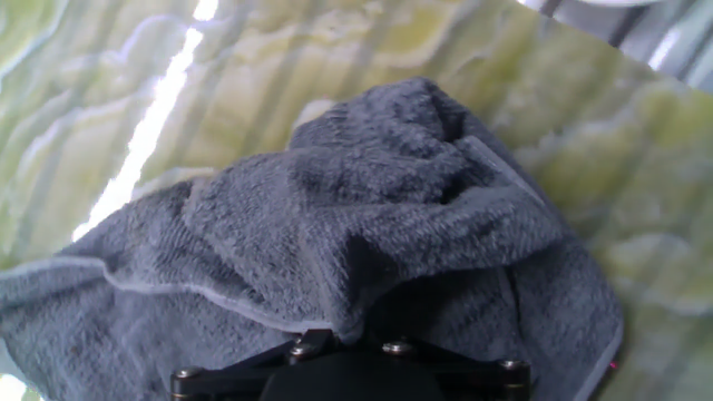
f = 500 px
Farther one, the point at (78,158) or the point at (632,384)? The point at (78,158).
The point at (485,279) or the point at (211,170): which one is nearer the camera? The point at (485,279).
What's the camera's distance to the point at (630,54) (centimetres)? 26.8 cm.
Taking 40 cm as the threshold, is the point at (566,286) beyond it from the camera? No.
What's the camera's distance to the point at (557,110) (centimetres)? 27.7 cm.
